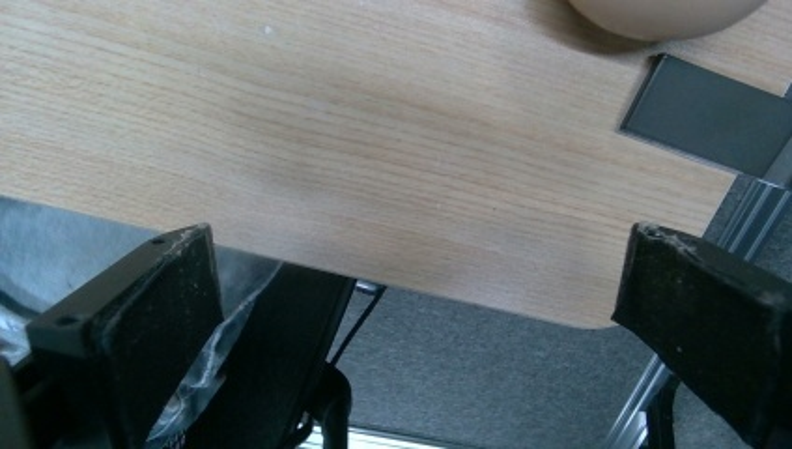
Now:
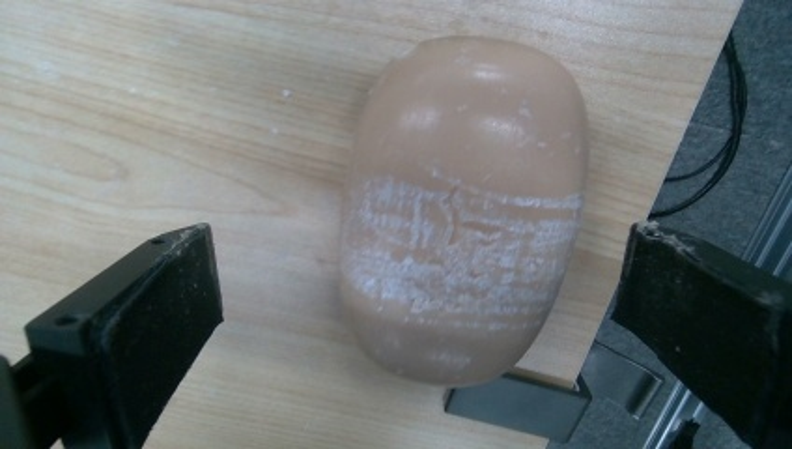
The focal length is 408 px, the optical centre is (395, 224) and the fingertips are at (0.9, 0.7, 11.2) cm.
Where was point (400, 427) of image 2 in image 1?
[557, 164]
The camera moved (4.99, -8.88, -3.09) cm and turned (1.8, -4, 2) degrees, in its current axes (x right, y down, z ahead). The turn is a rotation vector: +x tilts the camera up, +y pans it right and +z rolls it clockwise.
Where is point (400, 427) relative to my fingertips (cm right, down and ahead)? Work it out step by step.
Same point in image 1: (557, 164)
Lens distortion: small
Corrected for the turn = (557, 164) rotated by (-1.8, 4, -2) degrees = (588, 169)
Shift in y = 169 − 427 = -258 px
Pixels from centre = 169 − 224 = -55 px
Depth = (focal length × move down − pixels from centre × move ahead) ÷ shift = (408 × (-8.88) − (-55) × (-3.09)) ÷ (-258) = (-3623.04 − 169.95) ÷ (-258) = -3792.99 ÷ (-258) = 14.7 cm
Right of the camera = (x − centre x) × depth ÷ focal length = (400 − 395) × 14.7 ÷ 408 = 0.2 cm
Down from the camera = (y − centre y) × depth ÷ focal length = (427 − 224) × 14.7 ÷ 408 = 7.3 cm
Offset = (right, down, depth) − fingertips = (0.2, 7.3, 14.7) − (0.9, 0.7, 11.2) = (-0.7, 6.6, 3.5) cm
Between the fingers? no
